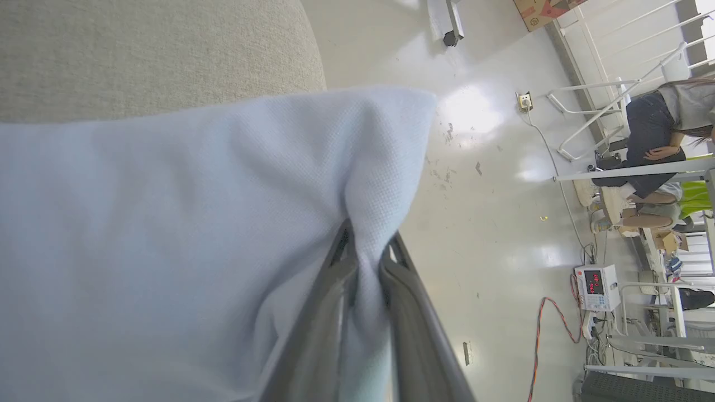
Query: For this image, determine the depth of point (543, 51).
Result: approx. 2.08 meters
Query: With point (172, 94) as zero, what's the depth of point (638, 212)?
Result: approx. 1.79 meters
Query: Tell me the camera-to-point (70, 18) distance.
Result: approx. 0.14 meters
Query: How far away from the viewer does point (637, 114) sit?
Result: approx. 1.45 meters
